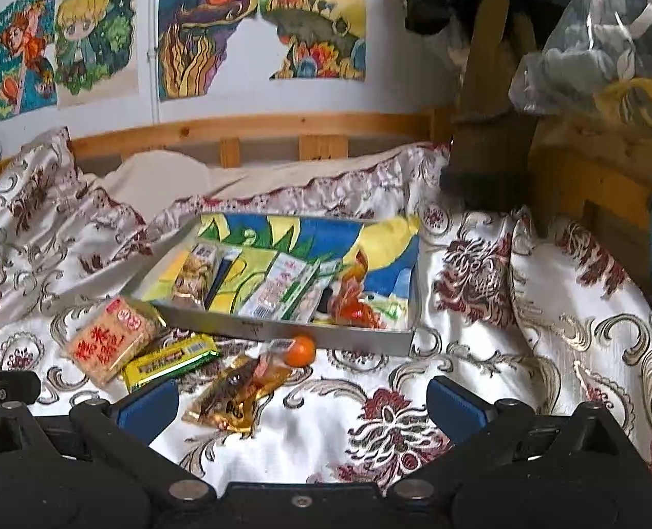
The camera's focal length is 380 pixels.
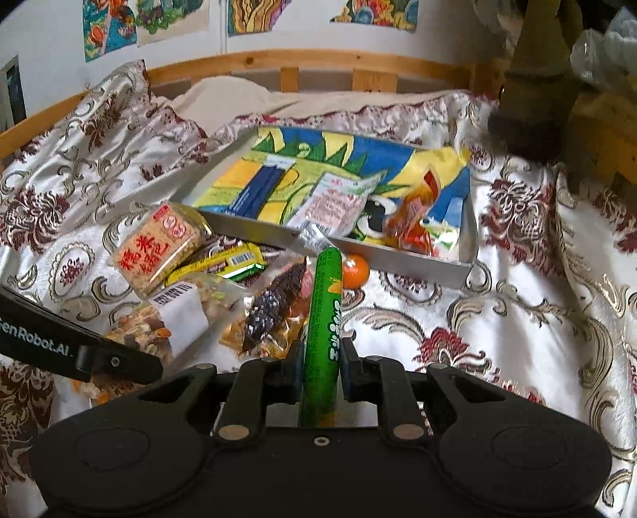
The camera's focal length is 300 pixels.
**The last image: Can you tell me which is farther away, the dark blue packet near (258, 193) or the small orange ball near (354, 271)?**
dark blue packet

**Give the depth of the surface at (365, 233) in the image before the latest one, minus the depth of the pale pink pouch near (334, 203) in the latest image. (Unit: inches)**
9.4

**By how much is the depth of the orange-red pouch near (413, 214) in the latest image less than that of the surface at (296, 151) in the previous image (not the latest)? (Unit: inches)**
25.7

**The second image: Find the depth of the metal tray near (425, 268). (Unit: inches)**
10.7

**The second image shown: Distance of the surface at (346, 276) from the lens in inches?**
10.7

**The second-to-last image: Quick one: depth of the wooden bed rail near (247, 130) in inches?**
34.4

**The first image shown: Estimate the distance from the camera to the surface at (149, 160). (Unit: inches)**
31.7

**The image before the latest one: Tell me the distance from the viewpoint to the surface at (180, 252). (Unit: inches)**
22.6

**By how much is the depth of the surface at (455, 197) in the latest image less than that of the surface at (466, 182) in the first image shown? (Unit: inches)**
8.0

